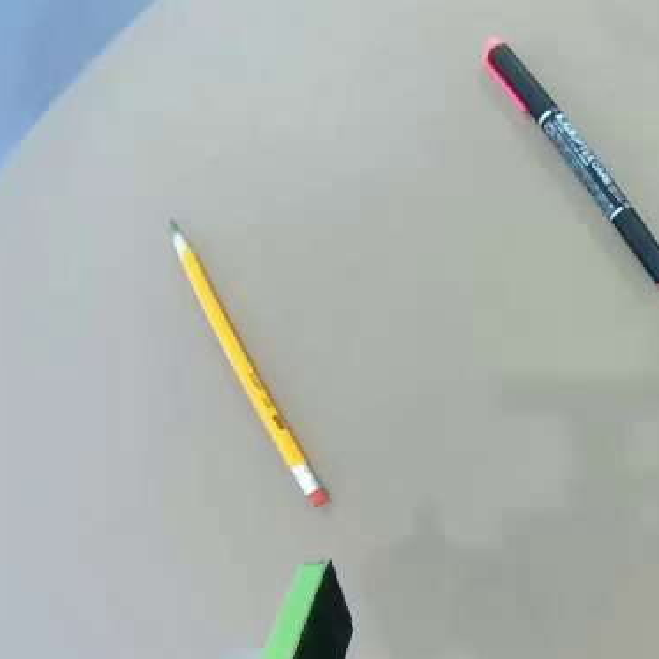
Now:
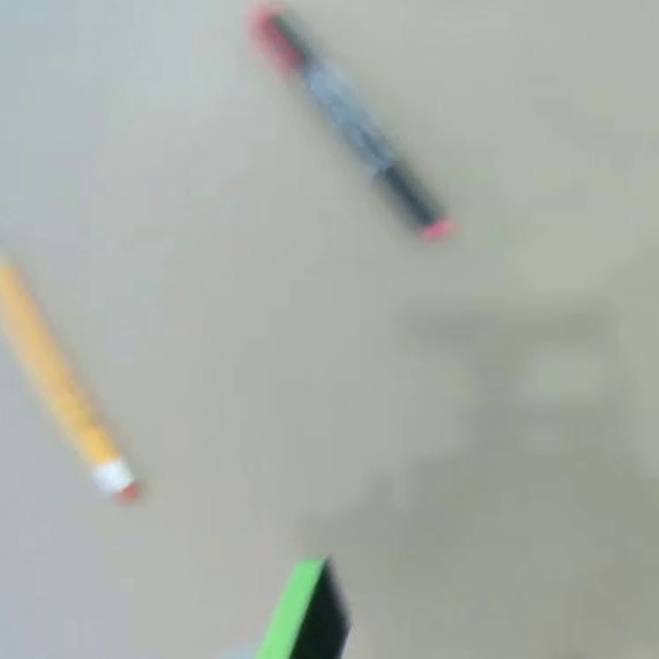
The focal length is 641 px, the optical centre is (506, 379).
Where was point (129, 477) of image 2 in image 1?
[314, 483]
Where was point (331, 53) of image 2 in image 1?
[567, 96]
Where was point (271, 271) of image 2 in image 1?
[495, 299]
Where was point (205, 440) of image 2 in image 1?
[404, 457]
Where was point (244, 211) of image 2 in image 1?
[472, 237]
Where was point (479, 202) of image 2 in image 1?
out of view
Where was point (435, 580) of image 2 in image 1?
[619, 621]
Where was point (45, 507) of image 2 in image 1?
[208, 500]
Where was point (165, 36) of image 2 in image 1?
[392, 53]
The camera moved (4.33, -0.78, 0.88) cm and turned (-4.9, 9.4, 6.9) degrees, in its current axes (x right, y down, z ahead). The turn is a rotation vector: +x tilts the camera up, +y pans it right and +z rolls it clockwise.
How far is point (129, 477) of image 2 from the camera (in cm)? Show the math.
Same point in image 1: (314, 483)
Lens distortion: too large to triangulate
Depth by eye ≈ 24.5 cm
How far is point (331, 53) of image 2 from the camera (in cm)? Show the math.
Same point in image 1: (567, 96)
Lens distortion: too large to triangulate
Depth by eye ≈ 24.6 cm
